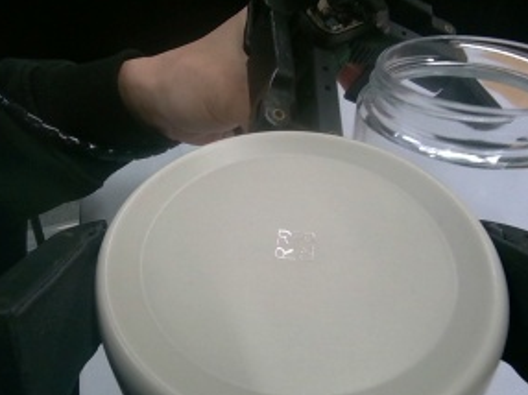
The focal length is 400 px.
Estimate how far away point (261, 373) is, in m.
0.06
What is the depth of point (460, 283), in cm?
7.4
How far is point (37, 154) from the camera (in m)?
0.25
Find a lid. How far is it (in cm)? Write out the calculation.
Position in the image: (296, 279)
Edge pixels: (96, 284), (504, 284)
Size in the image = 504 - 96 = 408 px
True size ≈ 7.4 cm
Distance from the camera = focal length · true size / size in the image = 400 · 7.4 / 408 = 7.3 cm
